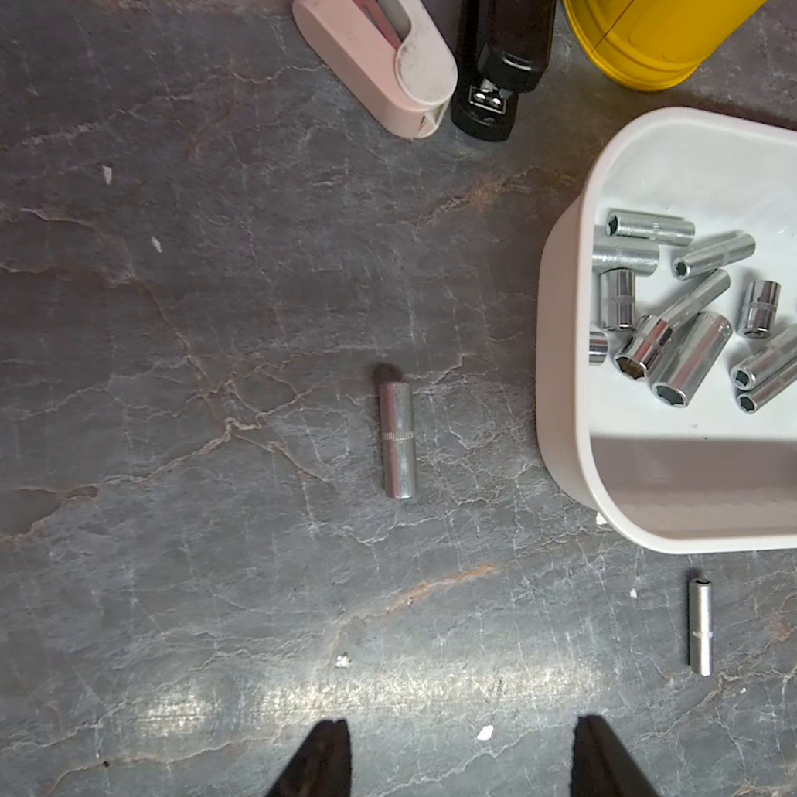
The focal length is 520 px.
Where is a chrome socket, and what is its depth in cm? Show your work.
Position in the image: (683, 366)
Edges: (661, 400), (717, 314)
Apparent size = sqrt((717 - 661)^2 + (400 - 314)^2) = 103 px
Actual size: about 5.1 cm
Distance = focal length * actual size / apparent size = 520 * 5.1 / 103 = 25.7 cm
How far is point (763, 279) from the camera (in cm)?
29.4
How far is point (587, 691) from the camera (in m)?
0.272
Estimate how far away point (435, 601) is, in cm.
24.8
